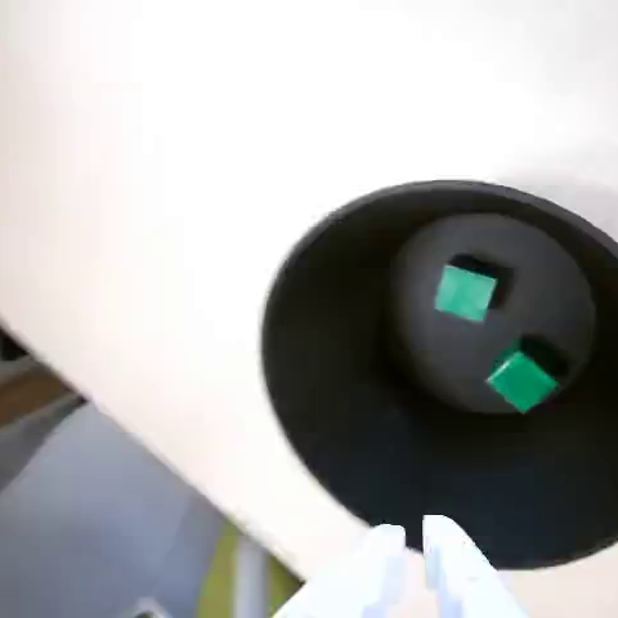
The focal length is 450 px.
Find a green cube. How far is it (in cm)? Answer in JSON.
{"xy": [522, 383], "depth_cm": 19.2}
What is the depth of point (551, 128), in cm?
16.6
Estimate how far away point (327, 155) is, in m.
0.200
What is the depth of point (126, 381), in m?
0.316
